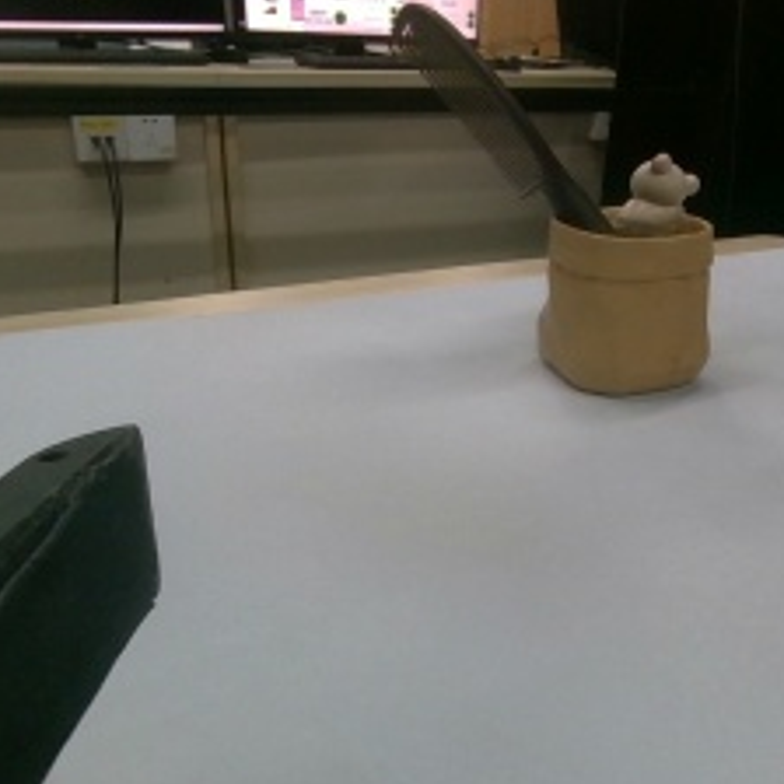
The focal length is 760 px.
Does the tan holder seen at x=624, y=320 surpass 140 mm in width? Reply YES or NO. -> NO
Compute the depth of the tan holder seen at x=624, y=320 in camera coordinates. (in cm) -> 35.2
